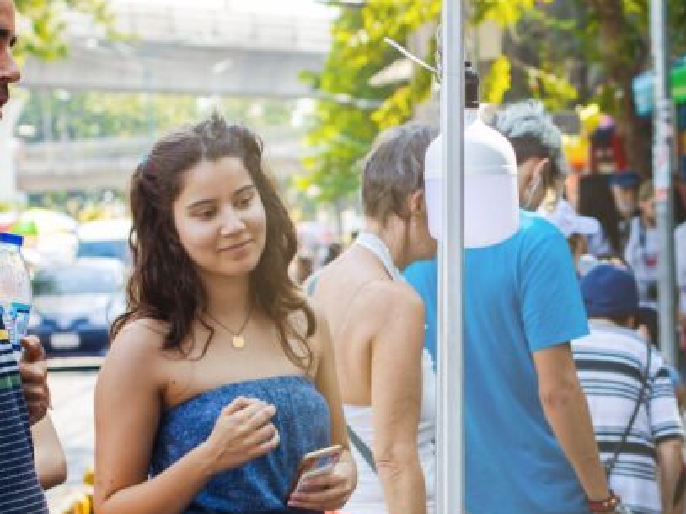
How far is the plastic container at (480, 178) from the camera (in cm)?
322.4
